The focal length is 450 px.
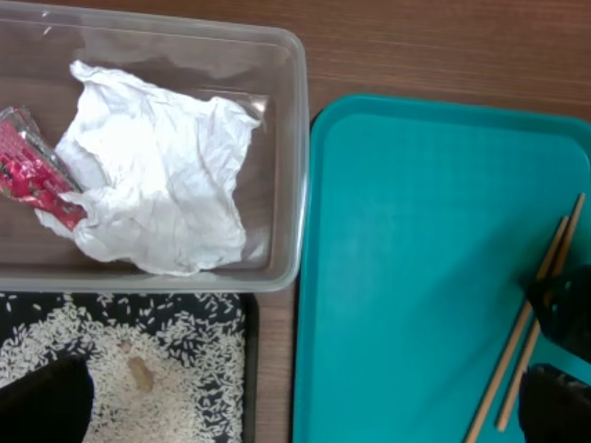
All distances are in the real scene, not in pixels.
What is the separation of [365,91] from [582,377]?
1.129 ft

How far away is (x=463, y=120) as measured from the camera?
43.0cm

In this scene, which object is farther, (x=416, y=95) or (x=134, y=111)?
(x=416, y=95)

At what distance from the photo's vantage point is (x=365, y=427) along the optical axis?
1.280ft

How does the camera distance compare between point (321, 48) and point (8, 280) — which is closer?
point (8, 280)

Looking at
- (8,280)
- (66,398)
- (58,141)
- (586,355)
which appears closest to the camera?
(66,398)

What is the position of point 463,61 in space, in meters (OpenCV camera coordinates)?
(0.168, -0.160, 0.442)

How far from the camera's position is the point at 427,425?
39.7 centimetres

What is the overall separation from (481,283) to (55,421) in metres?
0.401

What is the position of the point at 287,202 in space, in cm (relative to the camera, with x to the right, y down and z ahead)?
(-0.5, -1.4, 33.5)

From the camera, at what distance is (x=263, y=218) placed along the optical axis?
402 mm

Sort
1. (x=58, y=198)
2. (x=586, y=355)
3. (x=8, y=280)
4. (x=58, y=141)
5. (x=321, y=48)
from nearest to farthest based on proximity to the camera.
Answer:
(x=8, y=280)
(x=586, y=355)
(x=58, y=198)
(x=58, y=141)
(x=321, y=48)

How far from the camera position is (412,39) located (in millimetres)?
438

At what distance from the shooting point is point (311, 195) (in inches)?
15.87

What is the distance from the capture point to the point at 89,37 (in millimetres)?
331

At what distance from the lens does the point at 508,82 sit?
1.464ft

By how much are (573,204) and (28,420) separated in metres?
0.488

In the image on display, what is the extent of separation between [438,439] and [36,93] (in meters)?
0.466

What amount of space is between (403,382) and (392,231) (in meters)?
0.137

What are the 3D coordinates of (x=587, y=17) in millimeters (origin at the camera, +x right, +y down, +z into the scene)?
(313, -219, 466)

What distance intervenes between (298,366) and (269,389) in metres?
0.033

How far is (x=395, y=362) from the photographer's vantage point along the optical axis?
0.400 m
